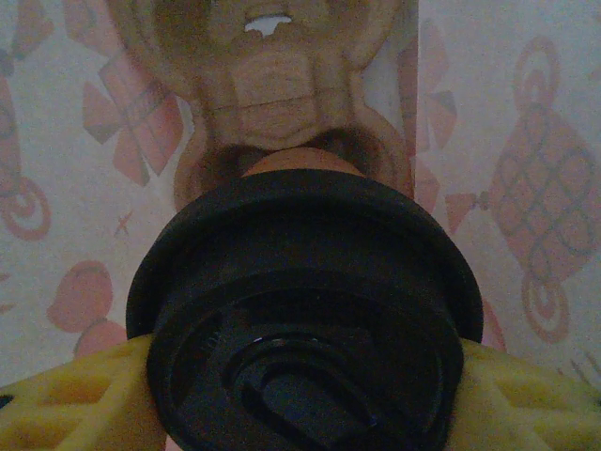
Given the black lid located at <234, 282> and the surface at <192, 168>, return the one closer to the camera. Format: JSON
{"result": "black lid located at <234, 282>"}

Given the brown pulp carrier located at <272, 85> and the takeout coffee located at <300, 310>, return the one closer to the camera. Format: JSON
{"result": "takeout coffee"}

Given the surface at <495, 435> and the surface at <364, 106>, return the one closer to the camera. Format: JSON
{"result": "surface at <495, 435>"}

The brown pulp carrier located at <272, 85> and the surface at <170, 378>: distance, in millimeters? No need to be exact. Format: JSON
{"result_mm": 114}

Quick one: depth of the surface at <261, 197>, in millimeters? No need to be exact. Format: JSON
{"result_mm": 73}

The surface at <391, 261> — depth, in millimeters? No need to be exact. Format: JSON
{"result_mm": 71}

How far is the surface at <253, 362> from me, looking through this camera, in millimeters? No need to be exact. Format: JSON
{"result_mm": 74}

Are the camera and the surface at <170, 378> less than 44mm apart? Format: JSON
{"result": false}

